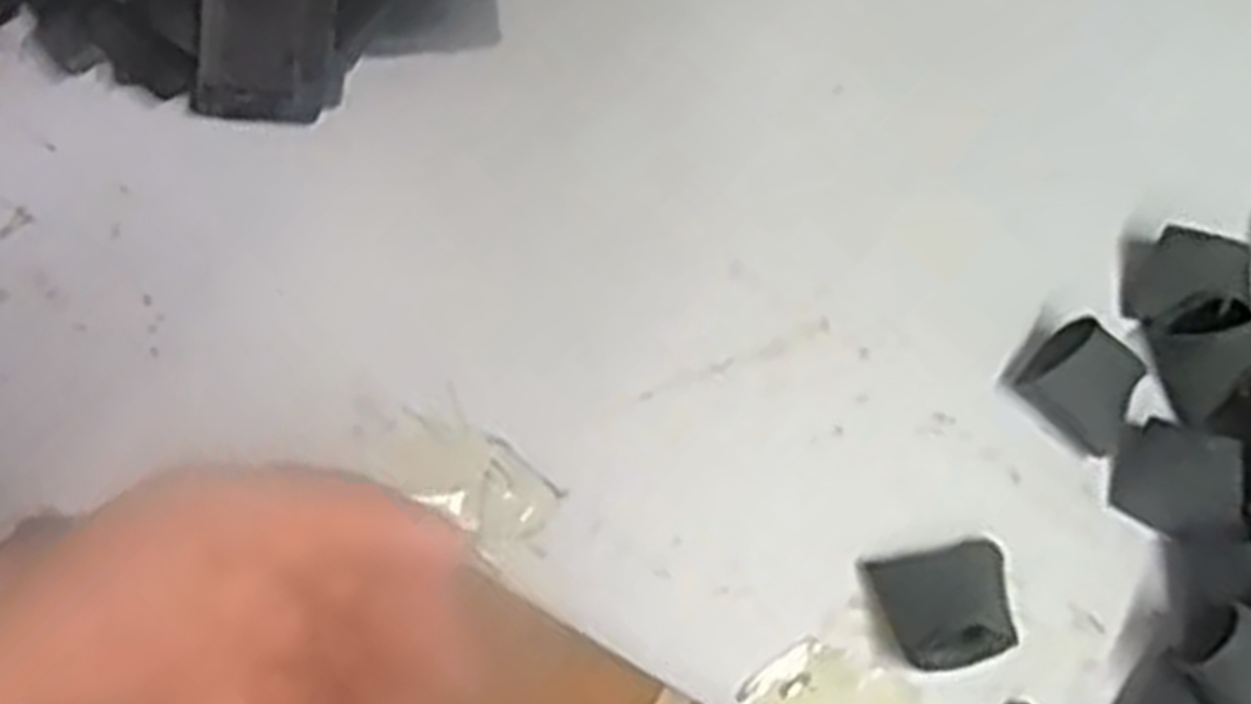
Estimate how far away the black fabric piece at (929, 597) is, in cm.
46.0
